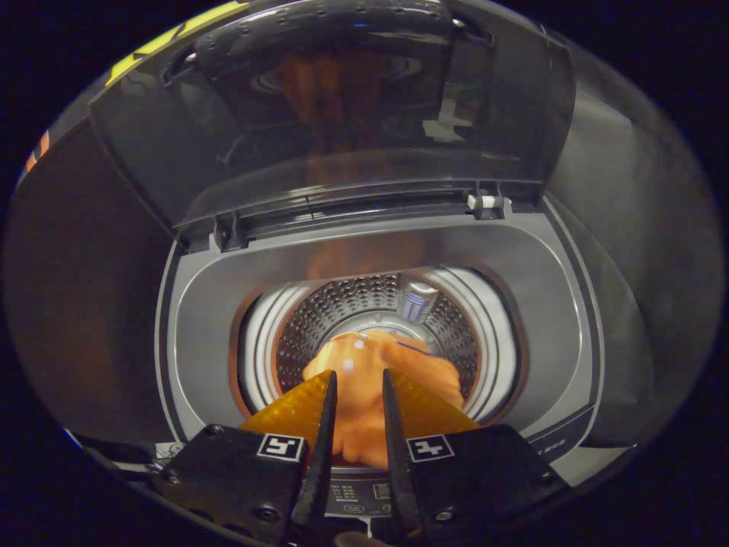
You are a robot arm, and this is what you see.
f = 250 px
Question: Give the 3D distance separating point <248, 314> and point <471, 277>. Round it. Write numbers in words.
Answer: twenty-three centimetres

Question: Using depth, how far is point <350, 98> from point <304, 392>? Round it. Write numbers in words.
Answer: twenty centimetres

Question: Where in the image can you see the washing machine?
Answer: <557, 304>

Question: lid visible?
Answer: yes

